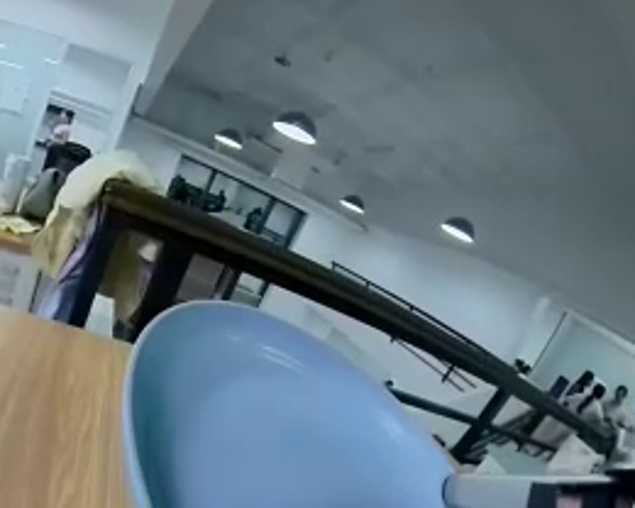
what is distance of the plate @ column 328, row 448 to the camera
approximately 0.19 m
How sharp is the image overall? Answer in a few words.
soft and somewhat blurry
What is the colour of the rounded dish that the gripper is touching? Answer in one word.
blue
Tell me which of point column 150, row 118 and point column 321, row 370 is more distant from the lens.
point column 150, row 118
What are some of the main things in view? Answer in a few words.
rounded dish, wooden surface, dark railing, ceiling lamps, people
